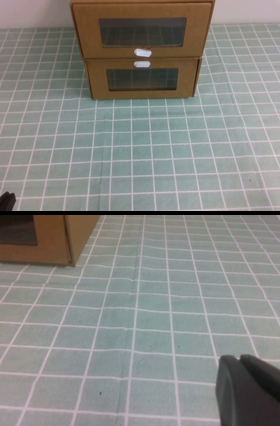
Can you tell how far the box @ 48,237 is from the camera? A rough figure will do.
=> 42 cm
Can you tell how far pixel 247,392 is from the camera? A rough figure will do.
=> 8 cm
Can you tell how far pixel 50,358 is from the camera? A rough figure will do.
=> 29 cm
Can you tell how far pixel 66,271 is from the camera? A rough figure will do.
=> 44 cm
Can you tell how far pixel 32,359 is from the camera? A rough figure will do.
=> 29 cm
Can you tell how far pixel 255,418 is from the camera? A rough figure will do.
=> 7 cm
